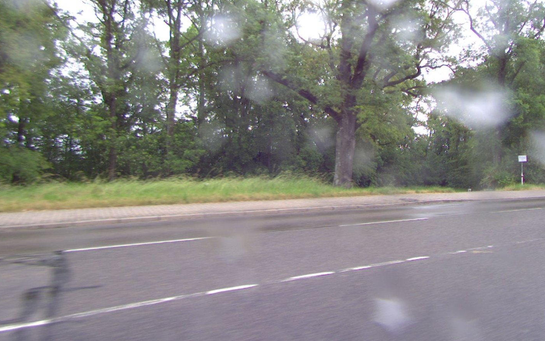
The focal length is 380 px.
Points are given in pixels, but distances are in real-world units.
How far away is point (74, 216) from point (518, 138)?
28.3m

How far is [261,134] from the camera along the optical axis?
31995 mm

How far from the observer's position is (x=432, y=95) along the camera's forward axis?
118 feet

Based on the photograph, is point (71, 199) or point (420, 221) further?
point (71, 199)

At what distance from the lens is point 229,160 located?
111 ft

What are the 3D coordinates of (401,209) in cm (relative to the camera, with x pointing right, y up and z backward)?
(420, -120, -1222)

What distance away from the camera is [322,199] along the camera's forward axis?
560 inches

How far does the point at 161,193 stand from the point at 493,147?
24.9 metres

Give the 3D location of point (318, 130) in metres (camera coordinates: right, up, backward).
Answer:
(5.02, 4.16, -40.65)

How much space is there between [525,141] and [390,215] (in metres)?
21.5

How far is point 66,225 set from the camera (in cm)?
906

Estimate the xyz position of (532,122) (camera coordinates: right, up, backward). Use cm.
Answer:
(1850, 327, -2621)

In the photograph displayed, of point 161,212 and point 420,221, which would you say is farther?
point 161,212

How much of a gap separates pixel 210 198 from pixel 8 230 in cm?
596

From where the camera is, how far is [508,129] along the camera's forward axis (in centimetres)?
3283

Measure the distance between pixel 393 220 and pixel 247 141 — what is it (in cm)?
2280

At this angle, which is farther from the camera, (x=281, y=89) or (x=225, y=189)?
(x=281, y=89)

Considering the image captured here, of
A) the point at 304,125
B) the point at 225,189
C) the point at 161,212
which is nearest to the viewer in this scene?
the point at 161,212

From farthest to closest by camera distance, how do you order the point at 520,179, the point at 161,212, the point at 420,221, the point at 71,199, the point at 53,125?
1. the point at 53,125
2. the point at 520,179
3. the point at 71,199
4. the point at 161,212
5. the point at 420,221

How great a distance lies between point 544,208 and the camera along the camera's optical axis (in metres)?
12.2

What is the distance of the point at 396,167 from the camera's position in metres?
75.6

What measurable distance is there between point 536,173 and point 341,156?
15961mm

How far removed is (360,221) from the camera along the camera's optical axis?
9.13 m
